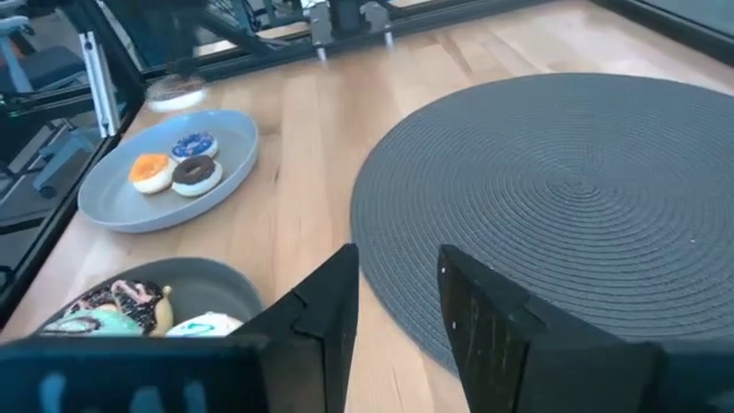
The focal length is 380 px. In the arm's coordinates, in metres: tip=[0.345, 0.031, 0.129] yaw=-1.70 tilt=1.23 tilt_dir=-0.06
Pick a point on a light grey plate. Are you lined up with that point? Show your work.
Light grey plate: at (229, 188)
Spot straight below the gripper: below the image
Offset right in the image ≈ -0.167 m
Offset up in the image ≈ 0.213 m
Image right, in the arm's axes = (cos(yaw), sin(yaw)) = (cos(-1.70), sin(-1.70)) = (-0.129, -0.992)
Image up, in the arm's axes = (-sin(yaw), cos(yaw)) = (0.992, -0.129)
Move = offset right × image right + offset up × image up = -0.167 × (-0.129, -0.992) + 0.213 × (0.992, -0.129) = (0.233, 0.138) m
Goal = tip + move = (0.345, 0.031) + (0.233, 0.138) = (0.578, 0.169) m
Length of the move = √(0.233² + 0.138²) = 0.271 m
Lined up (within 0.02 m)? 0.271 ≥ 0.02, so no
